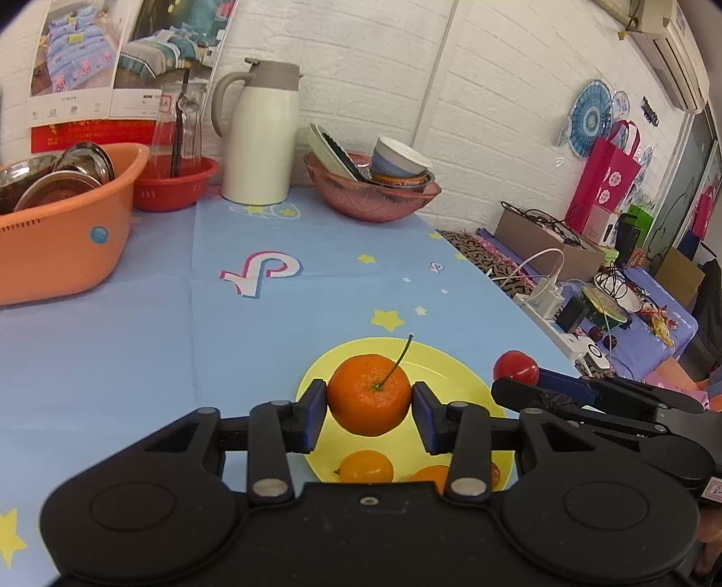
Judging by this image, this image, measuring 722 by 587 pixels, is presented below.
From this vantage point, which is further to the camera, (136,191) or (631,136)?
(631,136)

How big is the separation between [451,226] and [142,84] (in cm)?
84.7

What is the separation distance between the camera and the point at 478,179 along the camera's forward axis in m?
0.853

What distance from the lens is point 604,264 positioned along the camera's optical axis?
104.5 centimetres

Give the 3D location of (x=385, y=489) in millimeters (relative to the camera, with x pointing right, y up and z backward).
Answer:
(3, -36, -60)

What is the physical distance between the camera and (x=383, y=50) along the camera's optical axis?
54.3 centimetres

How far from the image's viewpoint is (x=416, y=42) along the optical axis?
548 millimetres

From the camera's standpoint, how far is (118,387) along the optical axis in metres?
0.208

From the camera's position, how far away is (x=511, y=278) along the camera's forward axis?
755mm

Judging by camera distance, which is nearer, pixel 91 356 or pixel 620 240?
pixel 91 356

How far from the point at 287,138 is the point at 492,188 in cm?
63.0

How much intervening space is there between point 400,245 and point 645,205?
5.690 feet

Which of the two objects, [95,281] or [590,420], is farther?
[95,281]

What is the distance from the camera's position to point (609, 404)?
0.171 meters

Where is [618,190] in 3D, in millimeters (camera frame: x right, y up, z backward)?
(1036, 497, -1055)

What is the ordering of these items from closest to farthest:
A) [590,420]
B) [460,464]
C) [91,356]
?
1. [460,464]
2. [590,420]
3. [91,356]

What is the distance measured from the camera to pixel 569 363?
0.399 m

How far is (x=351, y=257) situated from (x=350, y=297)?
3.94 inches

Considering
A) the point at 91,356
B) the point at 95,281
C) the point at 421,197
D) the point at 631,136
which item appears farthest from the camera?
the point at 631,136

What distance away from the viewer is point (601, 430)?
120 mm

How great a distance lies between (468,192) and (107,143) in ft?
2.888

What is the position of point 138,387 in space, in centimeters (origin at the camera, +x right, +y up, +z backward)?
(-18.4, -6.2, -21.6)

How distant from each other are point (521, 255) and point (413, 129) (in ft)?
1.588
